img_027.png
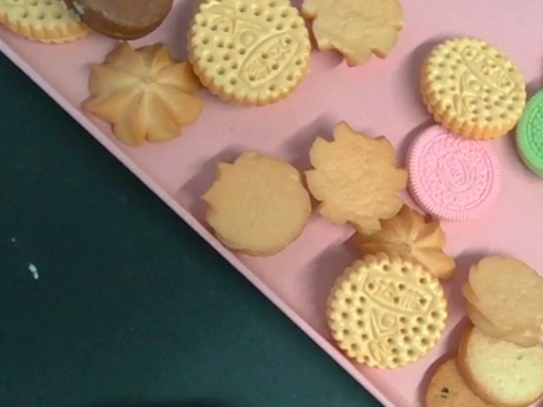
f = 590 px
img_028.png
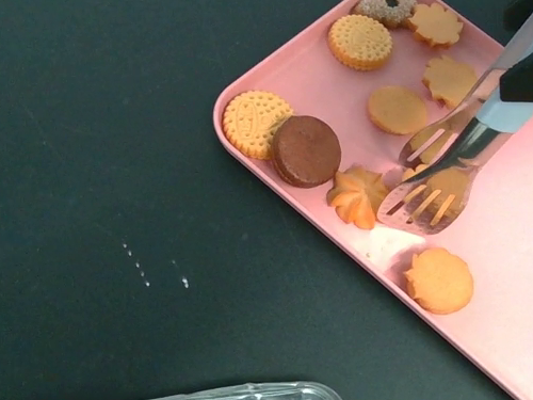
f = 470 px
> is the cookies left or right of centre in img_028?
right
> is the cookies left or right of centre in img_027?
right
